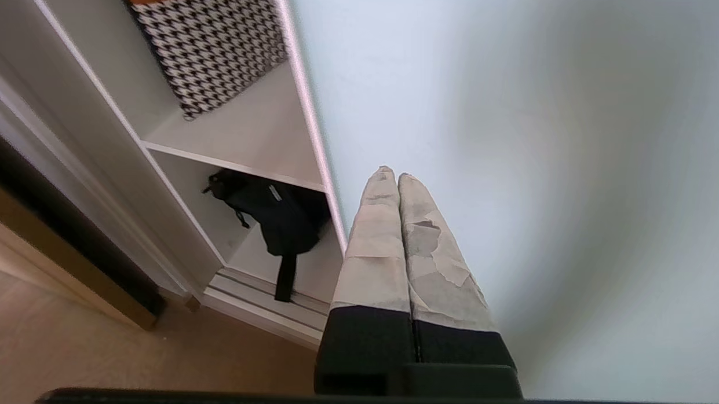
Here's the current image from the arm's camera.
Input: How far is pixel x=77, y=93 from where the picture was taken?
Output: About 63.1 centimeters.
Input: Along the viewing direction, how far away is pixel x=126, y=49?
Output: About 66.9 centimeters.
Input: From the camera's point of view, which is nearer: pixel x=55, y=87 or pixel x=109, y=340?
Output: Pixel x=55, y=87.
